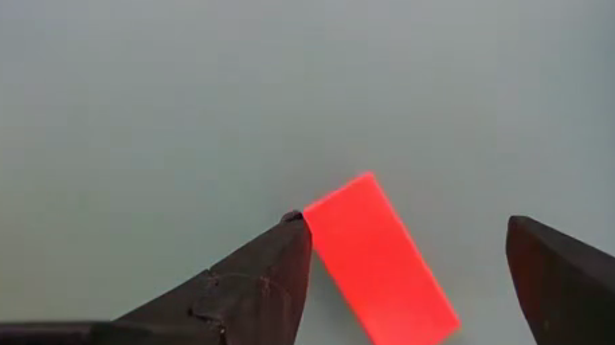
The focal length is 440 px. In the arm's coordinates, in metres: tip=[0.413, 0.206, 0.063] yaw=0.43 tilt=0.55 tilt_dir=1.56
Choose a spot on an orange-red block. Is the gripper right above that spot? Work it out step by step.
Orange-red block: pixel (379, 270)
Going straight down, the gripper lands at: (379, 230)
Error right in the picture: about 0.000 m
Error up in the picture: about -0.012 m
Picture right, in the arm's axes = (cos(yaw), sin(yaw)) = (cos(0.43), sin(0.43)) = (0.909, 0.417)
Picture up, in the arm's axes = (-sin(yaw), cos(yaw)) = (-0.417, 0.909)
Move = error right * picture right + error up * picture up = 0.000 * (0.909, 0.417) + (-0.012) * (-0.417, 0.909) = (0.005, -0.011) m
New position = tip + move = (0.413, 0.206) + (0.005, -0.011) = (0.418, 0.195) m
Length of the move = sqrt(0.005^2 + (-0.011)^2) = 0.012 m
Lined up (within 0.02 m)? 0.012 < 0.02, so yes
